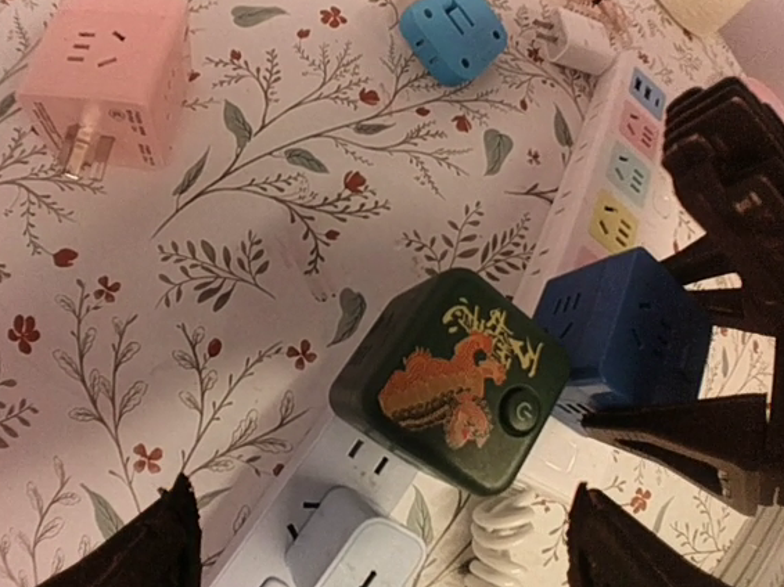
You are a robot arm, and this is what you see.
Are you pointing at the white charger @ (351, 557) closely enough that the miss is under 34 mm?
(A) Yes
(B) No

B

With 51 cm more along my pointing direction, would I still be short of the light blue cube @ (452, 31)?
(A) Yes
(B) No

B

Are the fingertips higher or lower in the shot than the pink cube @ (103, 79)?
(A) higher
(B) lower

B

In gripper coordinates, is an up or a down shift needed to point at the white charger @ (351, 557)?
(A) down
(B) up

A

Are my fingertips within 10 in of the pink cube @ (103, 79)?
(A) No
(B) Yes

B

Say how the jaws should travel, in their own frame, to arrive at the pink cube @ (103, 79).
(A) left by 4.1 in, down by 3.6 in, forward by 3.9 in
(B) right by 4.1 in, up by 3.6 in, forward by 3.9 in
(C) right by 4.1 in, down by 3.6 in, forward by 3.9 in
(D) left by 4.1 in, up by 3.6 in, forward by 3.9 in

D

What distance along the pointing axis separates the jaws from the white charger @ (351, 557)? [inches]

0.6 in

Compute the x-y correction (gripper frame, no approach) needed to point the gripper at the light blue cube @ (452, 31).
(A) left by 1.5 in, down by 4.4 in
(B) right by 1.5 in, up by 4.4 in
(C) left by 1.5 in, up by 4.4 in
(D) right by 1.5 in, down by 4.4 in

B

